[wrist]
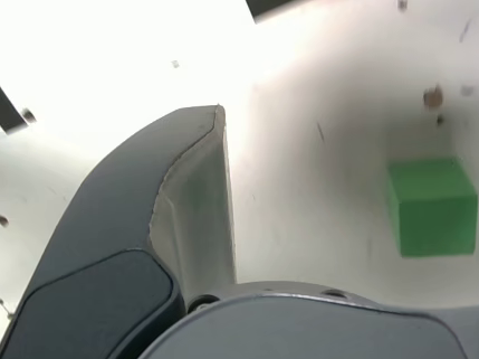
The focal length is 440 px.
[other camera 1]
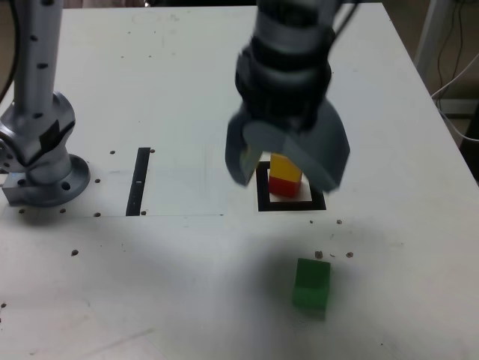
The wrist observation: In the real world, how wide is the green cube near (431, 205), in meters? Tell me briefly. I'd estimate 0.039 m.
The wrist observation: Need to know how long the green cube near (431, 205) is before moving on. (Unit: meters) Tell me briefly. 0.056 m.
